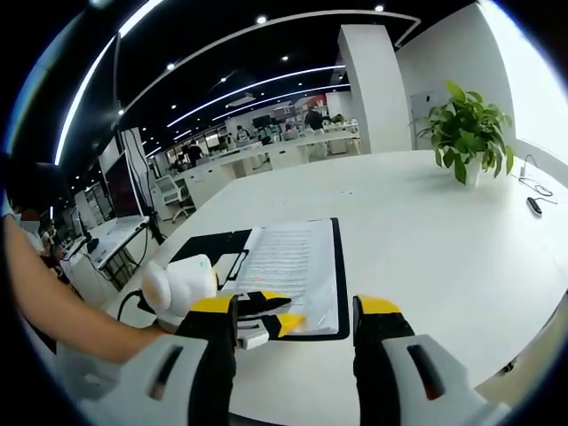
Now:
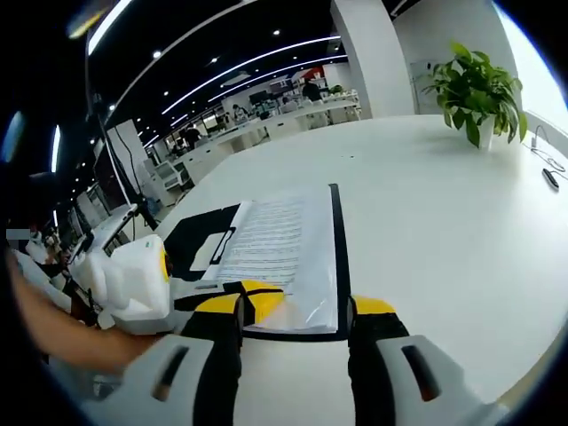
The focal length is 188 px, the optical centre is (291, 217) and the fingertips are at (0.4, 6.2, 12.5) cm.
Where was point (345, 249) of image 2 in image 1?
[344, 272]
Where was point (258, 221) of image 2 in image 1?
[270, 247]
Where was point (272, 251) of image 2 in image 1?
[284, 272]
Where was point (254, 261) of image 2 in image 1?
[268, 279]
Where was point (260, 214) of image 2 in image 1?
[271, 241]
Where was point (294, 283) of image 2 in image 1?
[304, 297]
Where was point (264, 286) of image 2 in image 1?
[281, 298]
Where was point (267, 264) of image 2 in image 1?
[280, 283]
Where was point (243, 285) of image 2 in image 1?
[263, 294]
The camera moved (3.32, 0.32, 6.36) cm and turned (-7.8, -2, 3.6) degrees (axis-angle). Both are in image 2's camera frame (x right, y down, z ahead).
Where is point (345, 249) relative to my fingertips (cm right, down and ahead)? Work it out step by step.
In image 1: (344, 272)
Lens distortion: small
Corrected for the turn = (344, 272) rotated by (7.8, 2, -3.6) degrees = (352, 242)
Parallax in x = 352 - 345 = 7 px, too small to triangulate
Depth by eye ≈ 24.9 cm
Right of the camera ≈ 7.5 cm
Down from the camera ≈ 4.5 cm
From the fingertips = (right, down, depth) - fingertips = (7.5, 4.5, 24.9) - (0.4, 6.2, 12.5) = (7.1, -1.7, 12.4) cm
Between the fingers? no
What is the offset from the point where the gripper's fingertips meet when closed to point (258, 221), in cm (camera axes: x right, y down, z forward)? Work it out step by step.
In image 1: (270, 247)
Lens distortion: small
Corrected for the turn = (270, 247) rotated by (7.8, 2, -3.6) degrees = (278, 222)
Parallax in x = 278 - 258 = 20 px
Pixels from centre = 278 - 291 = -13 px
Depth = (focal length * move right - pixels from centre * move ahead) / parallax = (188 * 3.32 - (-13) * 6.36) / 20 = (624.16 - (-82.68)) / 20 = 706.84 / 20 = 35.3 cm
Right of the camera = (x - centre x) * depth / focal length = (258 - 291) * 35.3 / 188 = -6.2 cm
Down from the camera = (y - centre y) * depth / focal length = (221 - 217) * 35.3 / 188 = 0.8 cm
From the fingertips = (right, down, depth) - fingertips = (-6.2, 0.8, 35.3) - (0.4, 6.2, 12.5) = (-6.6, -5.4, 22.8) cm
Between the fingers? no
